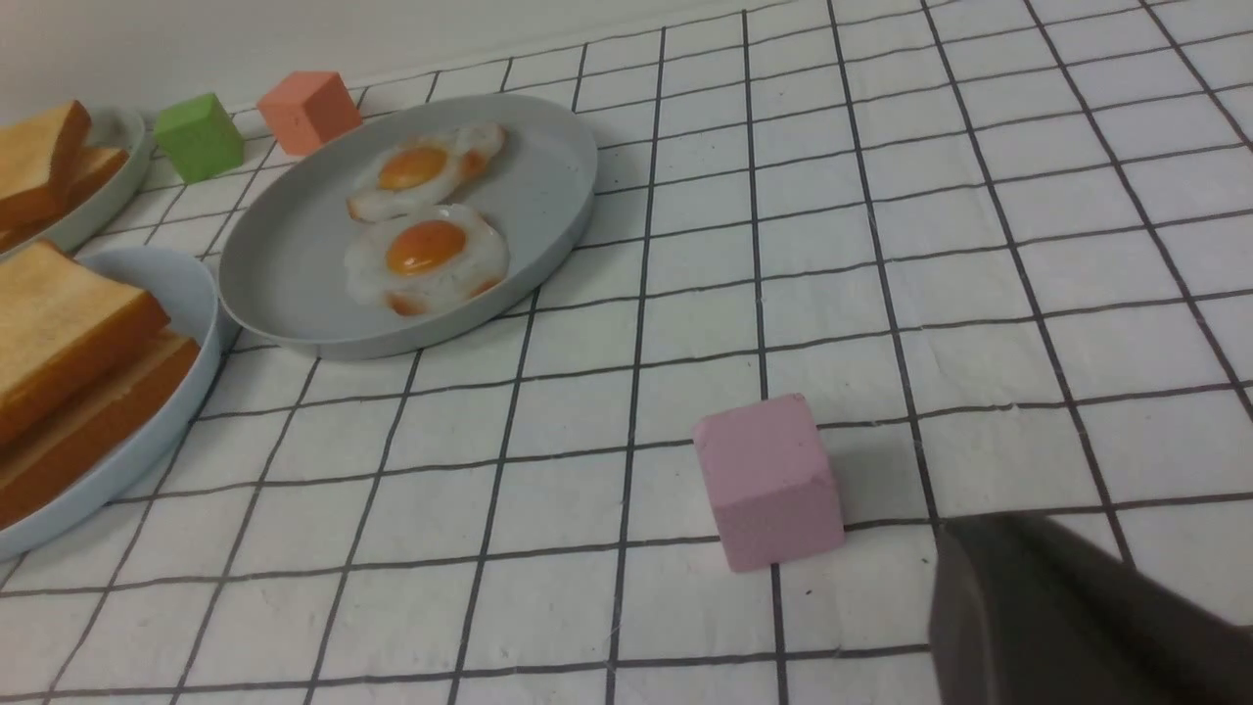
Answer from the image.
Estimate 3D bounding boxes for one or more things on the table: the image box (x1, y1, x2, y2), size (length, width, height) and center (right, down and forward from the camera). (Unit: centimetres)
1. pink cube: [694, 394, 845, 572]; [3.5, 3.3, 3.5]; [4.2, 4.1, 26.3] cm

